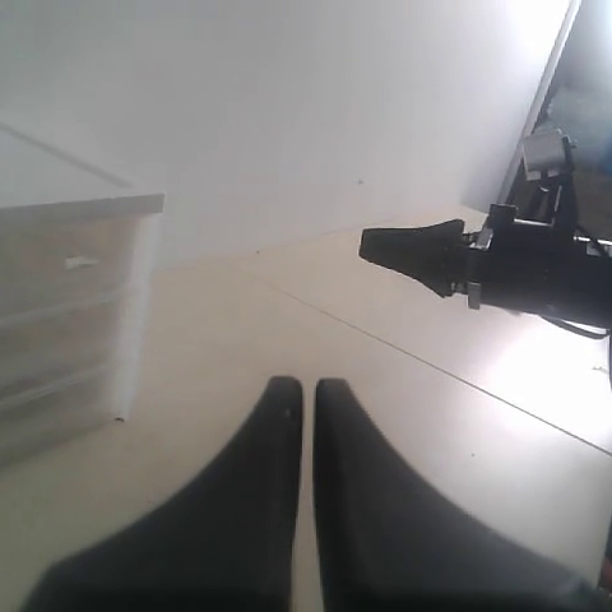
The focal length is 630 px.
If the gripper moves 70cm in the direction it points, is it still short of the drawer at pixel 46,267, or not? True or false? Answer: False
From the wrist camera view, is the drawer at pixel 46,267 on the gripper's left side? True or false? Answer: True
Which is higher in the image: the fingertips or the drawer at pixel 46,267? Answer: The drawer at pixel 46,267
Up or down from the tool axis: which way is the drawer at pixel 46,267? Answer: Down
